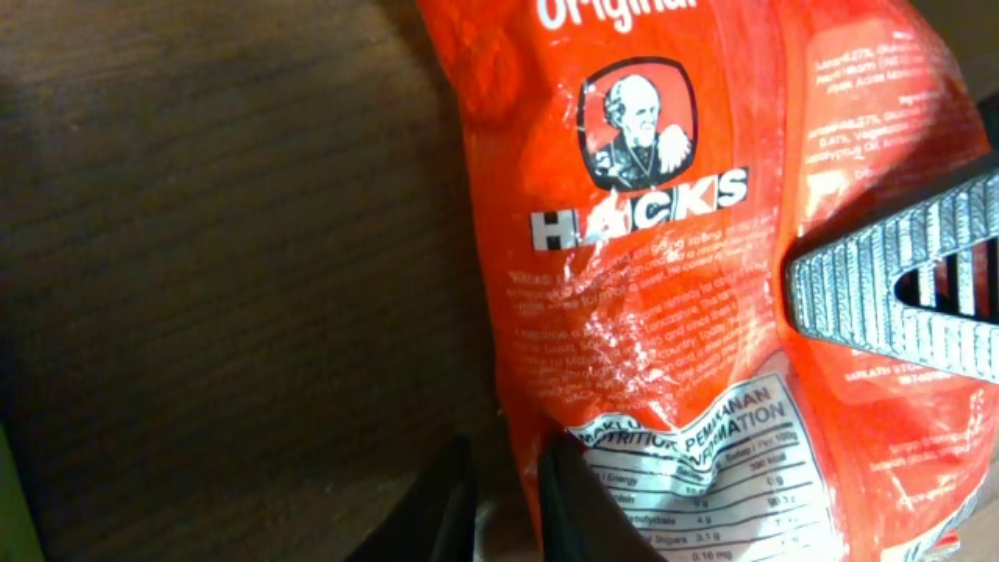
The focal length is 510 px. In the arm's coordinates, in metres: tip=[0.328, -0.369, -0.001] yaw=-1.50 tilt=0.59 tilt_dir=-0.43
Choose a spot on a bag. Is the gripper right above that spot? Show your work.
Bag: pixel (684, 125)
Where the gripper would land: (498, 461)
Offset right in the picture ≈ 0.022 m
Offset up in the picture ≈ 0.059 m
Picture right, in the arm's axes = (cos(yaw), sin(yaw)) = (cos(-1.50), sin(-1.50)) = (0.071, -0.997)
Picture up, in the arm's axes = (-sin(yaw), cos(yaw)) = (0.997, 0.071)
Move = offset right × picture right + offset up × picture up = 0.022 × (0.071, -0.997) + 0.059 × (0.997, 0.071) = (0.060, -0.018) m
Goal = tip + move = (0.328, -0.369) + (0.060, -0.018) = (0.388, -0.387) m
Length of the move = √(0.060² + (-0.018)²) = 0.063 m
Lined up (within 0.02 m)? 0.063 ≥ 0.02, so no
